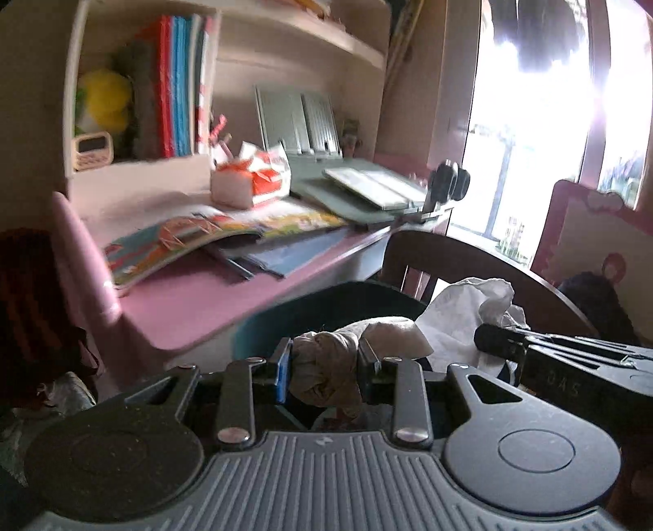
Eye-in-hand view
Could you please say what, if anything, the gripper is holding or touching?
A crumpled, brownish-white wad that looks like paper or cloth is between the gripper's jaws, though it isn't clear whether they are gripping it.
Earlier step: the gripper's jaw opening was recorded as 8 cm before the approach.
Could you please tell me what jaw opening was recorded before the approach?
8 cm
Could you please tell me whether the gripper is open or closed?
The gripper is open, with its two jaws apart.
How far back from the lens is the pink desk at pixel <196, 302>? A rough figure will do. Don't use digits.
Eleven inches
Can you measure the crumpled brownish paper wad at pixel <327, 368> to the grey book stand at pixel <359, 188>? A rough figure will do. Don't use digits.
Twenty-one inches
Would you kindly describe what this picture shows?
A dark gripper is in front of a pink desk with open books, a tissue pack and a shelf of books, with a dark bin, a chair, crumpled white material and a bright window nearby.
